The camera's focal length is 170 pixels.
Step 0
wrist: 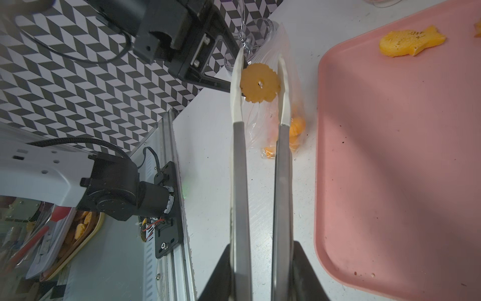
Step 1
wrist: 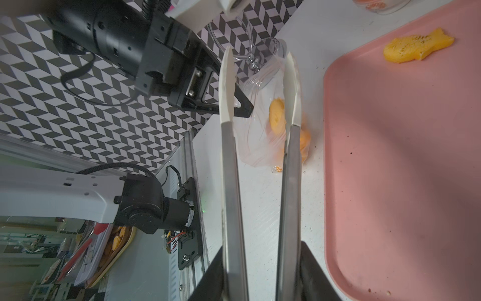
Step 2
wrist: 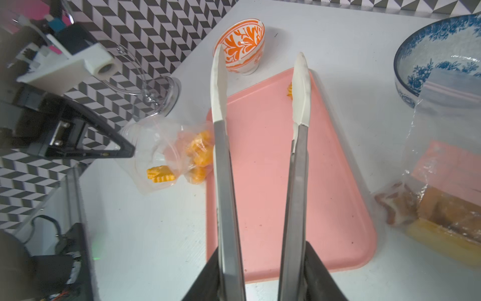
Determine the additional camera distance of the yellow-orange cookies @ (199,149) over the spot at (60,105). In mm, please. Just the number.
93
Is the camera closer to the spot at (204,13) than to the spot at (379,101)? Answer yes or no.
no
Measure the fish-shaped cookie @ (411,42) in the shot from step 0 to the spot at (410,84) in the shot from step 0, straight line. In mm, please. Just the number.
50
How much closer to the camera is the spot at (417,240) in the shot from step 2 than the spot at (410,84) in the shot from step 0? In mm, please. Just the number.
31
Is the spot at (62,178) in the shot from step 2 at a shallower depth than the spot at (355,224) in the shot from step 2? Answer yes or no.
no
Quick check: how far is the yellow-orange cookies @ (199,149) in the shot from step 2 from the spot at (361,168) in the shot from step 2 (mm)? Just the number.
244
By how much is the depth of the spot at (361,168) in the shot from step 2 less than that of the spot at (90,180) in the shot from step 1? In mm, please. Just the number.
48
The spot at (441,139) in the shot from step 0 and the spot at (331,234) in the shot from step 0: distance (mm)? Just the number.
142
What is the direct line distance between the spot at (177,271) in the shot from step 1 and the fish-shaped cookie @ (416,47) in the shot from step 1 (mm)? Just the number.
509
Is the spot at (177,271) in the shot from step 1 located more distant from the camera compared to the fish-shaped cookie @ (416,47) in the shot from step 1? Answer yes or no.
yes
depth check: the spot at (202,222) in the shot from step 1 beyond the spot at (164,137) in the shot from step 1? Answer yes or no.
no
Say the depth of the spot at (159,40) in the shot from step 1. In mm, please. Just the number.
144
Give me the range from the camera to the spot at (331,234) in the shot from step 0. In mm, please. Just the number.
189
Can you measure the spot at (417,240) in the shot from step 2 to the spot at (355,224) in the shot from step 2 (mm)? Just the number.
56
